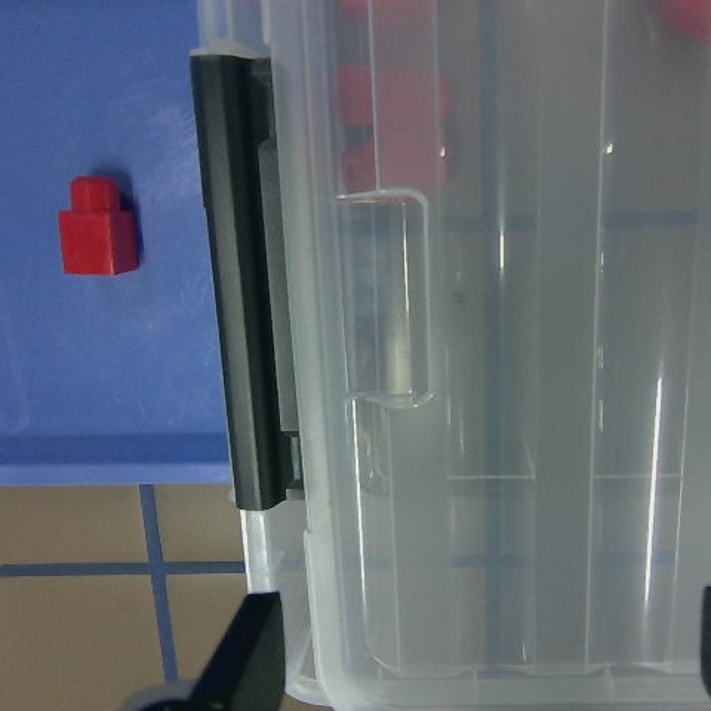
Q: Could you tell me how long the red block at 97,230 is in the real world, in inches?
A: Approx. 2.2 in.
